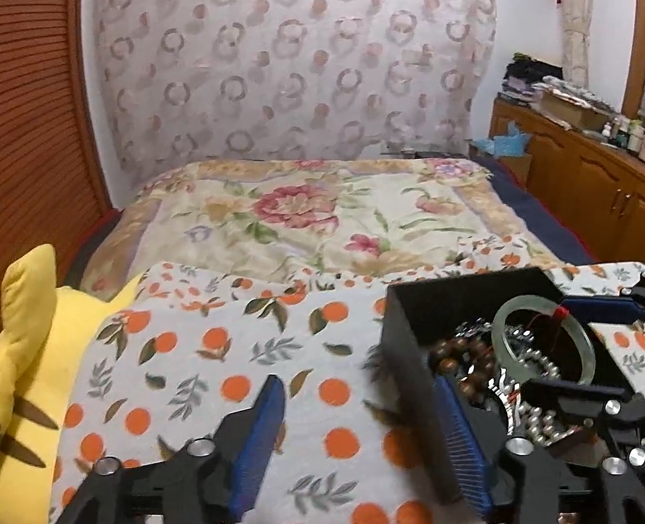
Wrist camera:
Which is farther out, the surface at (411,210) or the surface at (165,364)? Tell me briefly. Answer: My answer is the surface at (411,210).
Determine whether the surface at (249,172) is positioned at a distance of less than 90 cm from the camera. Reply YES or NO. Answer: NO
Estimate the camera's range to the surface at (473,281). Roughly is fine. Tell me briefly. Answer: The surface at (473,281) sits about 22 cm away.
what's the real distance the surface at (411,210) to the surface at (233,30)
Roughly is fine. Tell me briefly. Answer: They're about 144 cm apart.
Is the surface at (623,120) in front of the surface at (528,319), as seen from the camera? Reply YES or NO. Answer: NO
Range to the surface at (233,30)? Roughly is fine. Tell me briefly. Answer: That's 149 cm.
